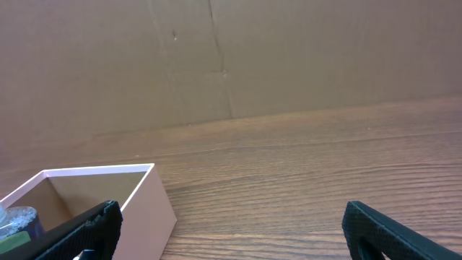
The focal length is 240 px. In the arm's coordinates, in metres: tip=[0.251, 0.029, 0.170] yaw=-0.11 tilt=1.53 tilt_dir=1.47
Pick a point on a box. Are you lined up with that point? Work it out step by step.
Box: pixel (63, 191)
Where the gripper would land if lowered straight down: below the picture
Offset right in the picture ≈ -0.277 m
Offset up in the picture ≈ 0.199 m
Picture right, in the arm's axes = (cos(yaw), sin(yaw)) = (cos(-0.11), sin(-0.11)) = (0.994, -0.110)
Picture up, in the arm's axes = (-sin(yaw), cos(yaw)) = (0.110, 0.994)
Move = offset right * picture right + offset up * picture up = -0.277 * (0.994, -0.110) + 0.199 * (0.110, 0.994) = (-0.253, 0.228) m
Goal = tip + move = (0.251, 0.029) + (-0.253, 0.228) = (-0.002, 0.257) m
Distance to move = sqrt((-0.253)^2 + 0.228^2) = 0.341 m
Lined up (within 0.02 m)? 0.341 >= 0.02, so no
